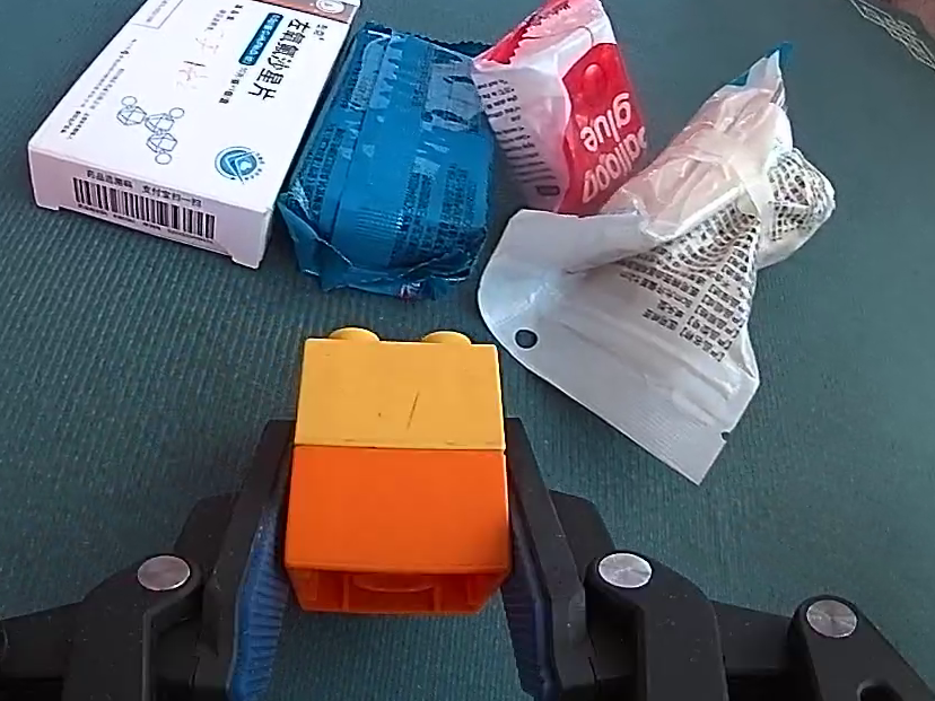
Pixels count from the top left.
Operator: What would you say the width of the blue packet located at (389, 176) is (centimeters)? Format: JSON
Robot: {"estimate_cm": 4.7}
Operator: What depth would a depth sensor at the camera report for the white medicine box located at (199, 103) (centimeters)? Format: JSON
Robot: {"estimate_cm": 16.7}
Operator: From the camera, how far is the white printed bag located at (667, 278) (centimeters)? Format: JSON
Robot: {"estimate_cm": 15.6}
